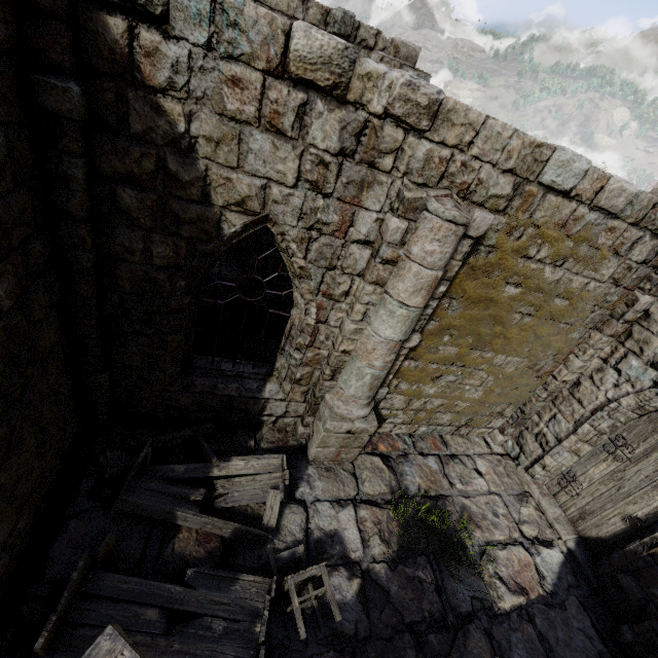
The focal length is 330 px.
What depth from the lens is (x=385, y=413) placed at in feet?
23.3

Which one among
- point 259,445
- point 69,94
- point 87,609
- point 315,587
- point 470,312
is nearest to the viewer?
point 69,94

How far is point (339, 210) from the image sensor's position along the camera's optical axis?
4.16 meters

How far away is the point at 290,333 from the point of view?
18.4 feet

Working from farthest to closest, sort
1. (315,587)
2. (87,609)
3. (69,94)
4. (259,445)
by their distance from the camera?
(259,445)
(315,587)
(87,609)
(69,94)

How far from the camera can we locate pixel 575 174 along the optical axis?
436 centimetres

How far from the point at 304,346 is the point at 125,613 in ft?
12.9

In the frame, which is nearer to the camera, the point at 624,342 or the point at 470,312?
the point at 470,312

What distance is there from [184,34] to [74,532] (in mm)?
5950

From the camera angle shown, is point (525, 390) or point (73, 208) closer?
point (73, 208)

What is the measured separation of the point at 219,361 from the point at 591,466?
7.95 metres

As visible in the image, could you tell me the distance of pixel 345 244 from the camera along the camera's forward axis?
4.47 metres

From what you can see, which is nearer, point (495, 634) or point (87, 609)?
point (87, 609)

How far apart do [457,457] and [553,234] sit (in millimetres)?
5240

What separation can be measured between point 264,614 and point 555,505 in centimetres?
683

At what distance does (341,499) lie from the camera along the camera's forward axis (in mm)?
5984

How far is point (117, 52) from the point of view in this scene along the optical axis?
292 cm

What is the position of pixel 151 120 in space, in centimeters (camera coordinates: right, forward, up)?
(-176, 327, 207)

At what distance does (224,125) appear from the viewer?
11.1ft

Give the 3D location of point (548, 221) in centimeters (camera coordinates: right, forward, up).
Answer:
(320, 480, 157)

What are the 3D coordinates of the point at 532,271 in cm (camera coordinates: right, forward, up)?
(331, 537, 93)

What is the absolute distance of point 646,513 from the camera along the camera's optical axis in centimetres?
596

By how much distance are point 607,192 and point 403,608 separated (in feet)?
22.1
